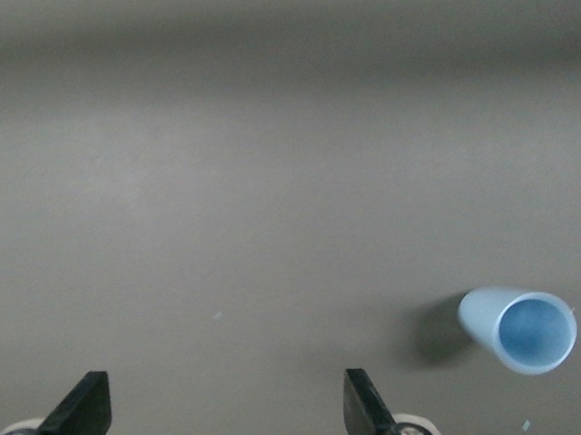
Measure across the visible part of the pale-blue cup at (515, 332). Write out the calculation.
Actual size ≈ 8.2 cm
Edges: (510, 368), (522, 289)
Apparent size = √((522 − 510)² + (368 − 289)²) = 80 px
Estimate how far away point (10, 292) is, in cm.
51.8
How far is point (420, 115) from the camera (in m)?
0.484
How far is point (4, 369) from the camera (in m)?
0.524
